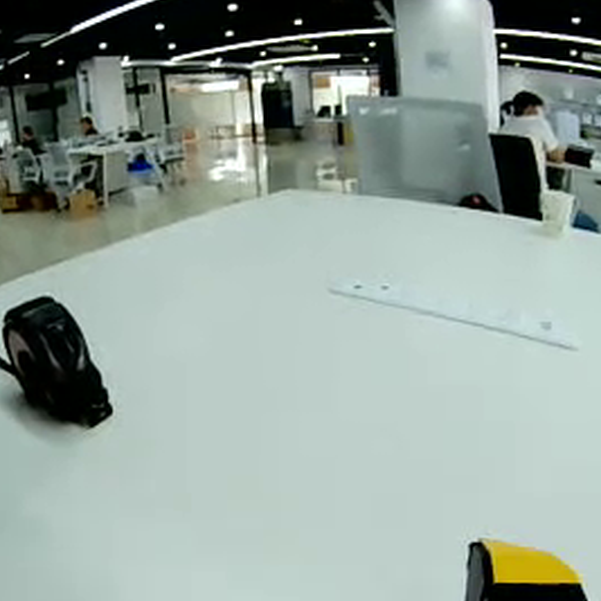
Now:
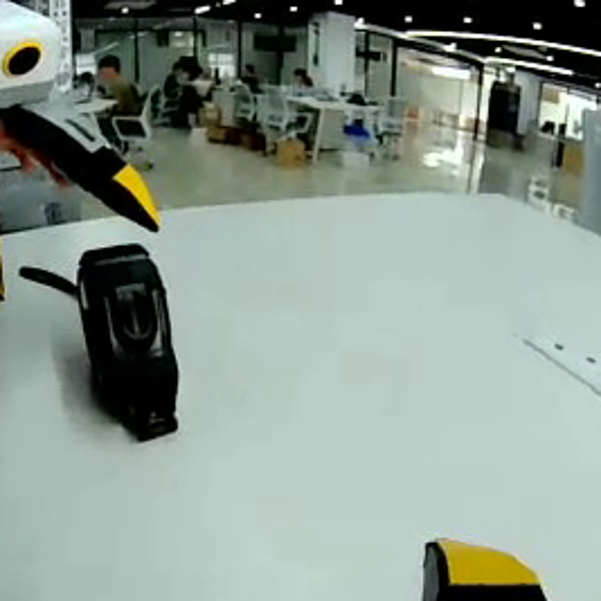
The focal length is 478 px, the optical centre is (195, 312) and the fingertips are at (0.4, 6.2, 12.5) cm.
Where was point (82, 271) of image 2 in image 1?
[8, 326]
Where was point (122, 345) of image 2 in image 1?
[61, 364]
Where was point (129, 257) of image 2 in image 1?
[46, 305]
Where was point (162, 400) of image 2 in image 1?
[99, 393]
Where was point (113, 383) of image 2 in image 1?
[60, 395]
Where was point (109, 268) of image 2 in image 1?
[34, 316]
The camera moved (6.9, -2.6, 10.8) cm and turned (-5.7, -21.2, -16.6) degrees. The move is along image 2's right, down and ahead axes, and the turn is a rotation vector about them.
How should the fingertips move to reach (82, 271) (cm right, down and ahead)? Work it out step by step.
Match in image 1: (8, 326)
Lens distortion: small
Without the rotation = (8, 326) rotated by (5.7, 21.2, 16.6) degrees = (201, 253)
Disparity in x = 201 - 82 = 119 px
Pixels from centre = 201 - 195 = 6 px
Depth = (focal length × move right - pixels from centre × move ahead) / disparity = (478 × 6.9 - 6 × 10.8) / 119 = (3298.2 - 64.8) / 119 = 3233.4 / 119 = 27.2 cm
Right of the camera ≈ -6.6 cm
Down from the camera ≈ -2.4 cm
Offset = (right, down, depth) - fingertips = (-6.6, -2.4, 27.2) - (0.4, 6.2, 12.5) = (-7.0, -8.6, 14.7) cm
Would closing now pinch that exact spot? no
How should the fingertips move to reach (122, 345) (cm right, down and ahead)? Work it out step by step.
Match in image 1: (61, 364)
Lens distortion: small
Without the rotation = (61, 364) rotated by (5.7, 21.2, 16.6) degrees = (237, 302)
Disparity in x = 237 - 122 = 115 px
Pixels from centre = 237 - 195 = 42 px
Depth = (focal length × move right - pixels from centre × move ahead) / disparity = (478 × 6.9 - 42 × 10.8) / 115 = (3298.2 - 453.6) / 115 = 2844.6 / 115 = 24.7 cm
Right of the camera = (x - centre x) × depth / focal length = (122 - 195) × 24.7 / 478 = -3.8 cm
Down from the camera = (y - centre y) × depth / focal length = (345 - 312) × 24.7 / 478 = 1.7 cm
Offset = (right, down, depth) - fingertips = (-3.8, 1.7, 24.7) - (0.4, 6.2, 12.5) = (-4.2, -4.5, 12.2) cm
Would closing now pinch that exact spot? no
